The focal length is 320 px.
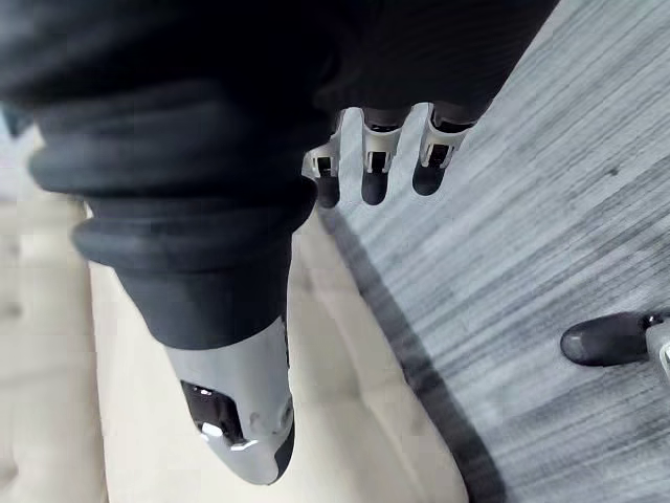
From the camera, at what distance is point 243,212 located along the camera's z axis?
0.177 feet

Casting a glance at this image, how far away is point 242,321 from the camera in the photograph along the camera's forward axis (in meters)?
0.063

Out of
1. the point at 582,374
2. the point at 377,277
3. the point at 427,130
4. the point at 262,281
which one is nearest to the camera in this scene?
the point at 262,281

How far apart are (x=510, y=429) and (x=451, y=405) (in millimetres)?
93

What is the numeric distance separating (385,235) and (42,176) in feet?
2.257

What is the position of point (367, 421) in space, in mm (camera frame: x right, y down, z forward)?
(62, 238, 477)

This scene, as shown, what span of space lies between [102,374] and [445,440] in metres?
0.663

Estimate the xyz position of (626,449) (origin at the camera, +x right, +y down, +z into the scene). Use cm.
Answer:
(42.6, 26.3, 43.8)

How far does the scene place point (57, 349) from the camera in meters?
0.840

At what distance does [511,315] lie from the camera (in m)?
0.548

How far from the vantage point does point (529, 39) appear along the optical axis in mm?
65

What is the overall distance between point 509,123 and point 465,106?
64.7cm

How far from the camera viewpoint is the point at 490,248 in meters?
0.587

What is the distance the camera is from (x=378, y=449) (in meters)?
0.452

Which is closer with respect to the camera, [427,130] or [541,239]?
[427,130]

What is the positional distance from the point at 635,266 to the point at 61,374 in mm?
1220

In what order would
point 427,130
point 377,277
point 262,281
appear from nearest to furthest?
point 262,281
point 427,130
point 377,277

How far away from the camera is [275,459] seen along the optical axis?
0.080 m

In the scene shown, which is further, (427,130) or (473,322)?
(473,322)

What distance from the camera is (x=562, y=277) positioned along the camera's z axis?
514 millimetres

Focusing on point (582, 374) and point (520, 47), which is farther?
point (582, 374)

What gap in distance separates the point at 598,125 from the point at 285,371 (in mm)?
689

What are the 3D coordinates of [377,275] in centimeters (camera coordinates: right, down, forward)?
(11.3, 2.5, 70.5)
